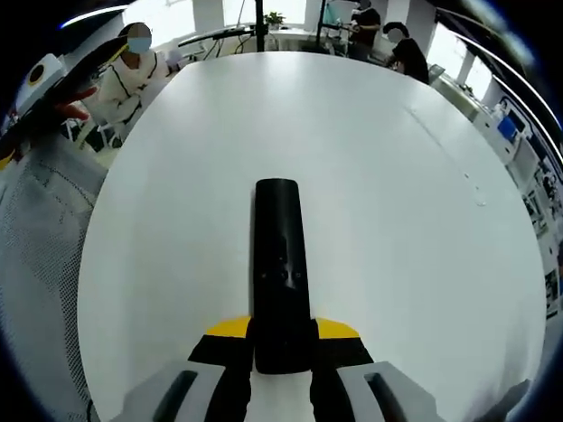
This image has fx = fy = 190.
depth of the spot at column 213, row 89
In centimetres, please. About 31.6 cm
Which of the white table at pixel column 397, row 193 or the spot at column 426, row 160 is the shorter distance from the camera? The white table at pixel column 397, row 193
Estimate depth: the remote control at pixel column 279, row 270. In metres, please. About 0.120 m
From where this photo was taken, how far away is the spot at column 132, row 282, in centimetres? About 12.5 cm
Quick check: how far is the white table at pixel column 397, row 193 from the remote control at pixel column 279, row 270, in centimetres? About 15.7 cm
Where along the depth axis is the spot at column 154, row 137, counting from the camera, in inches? About 9.2 in
